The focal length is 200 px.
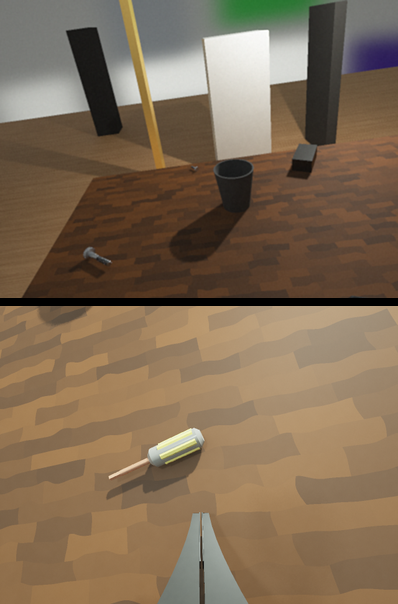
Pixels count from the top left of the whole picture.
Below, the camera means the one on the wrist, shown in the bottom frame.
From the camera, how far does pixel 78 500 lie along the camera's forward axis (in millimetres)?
163

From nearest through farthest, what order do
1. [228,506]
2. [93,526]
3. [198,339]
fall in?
[228,506], [93,526], [198,339]

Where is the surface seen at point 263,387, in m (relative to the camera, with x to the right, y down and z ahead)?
(0.049, -0.052, 0.150)

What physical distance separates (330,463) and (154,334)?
19.0 cm

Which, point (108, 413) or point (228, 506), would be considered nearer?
point (228, 506)

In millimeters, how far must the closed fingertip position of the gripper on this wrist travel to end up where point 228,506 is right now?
21

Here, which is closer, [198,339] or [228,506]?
[228,506]

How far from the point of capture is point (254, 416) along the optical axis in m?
0.14

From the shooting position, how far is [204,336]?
176mm

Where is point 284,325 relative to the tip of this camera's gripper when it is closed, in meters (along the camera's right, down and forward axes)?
(0.068, -0.145, 0.034)

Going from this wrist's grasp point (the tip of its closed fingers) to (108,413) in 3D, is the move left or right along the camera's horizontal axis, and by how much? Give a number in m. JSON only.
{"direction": "left", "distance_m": 0.084}

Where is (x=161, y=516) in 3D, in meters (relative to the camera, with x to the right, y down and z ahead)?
(-0.027, 0.045, 0.143)

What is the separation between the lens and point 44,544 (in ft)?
0.53

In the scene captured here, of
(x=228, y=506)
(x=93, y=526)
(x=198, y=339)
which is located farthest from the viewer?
(x=198, y=339)

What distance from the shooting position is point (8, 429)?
20.7 cm

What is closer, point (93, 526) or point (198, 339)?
point (93, 526)

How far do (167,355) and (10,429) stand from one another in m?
0.18

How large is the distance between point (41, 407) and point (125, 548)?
0.17 m

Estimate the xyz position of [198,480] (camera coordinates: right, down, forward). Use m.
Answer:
(-0.001, 0.019, 0.143)

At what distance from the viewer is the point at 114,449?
16.8cm

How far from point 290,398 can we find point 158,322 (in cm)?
15.0

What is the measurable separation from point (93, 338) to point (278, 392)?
203mm

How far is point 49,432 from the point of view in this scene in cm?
19.2

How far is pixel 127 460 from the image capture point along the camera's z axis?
162mm

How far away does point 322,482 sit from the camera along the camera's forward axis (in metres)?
0.12

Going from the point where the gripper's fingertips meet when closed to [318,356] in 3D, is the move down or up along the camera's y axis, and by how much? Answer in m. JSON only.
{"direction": "up", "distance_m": 0.113}

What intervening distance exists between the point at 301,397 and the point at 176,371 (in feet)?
0.34
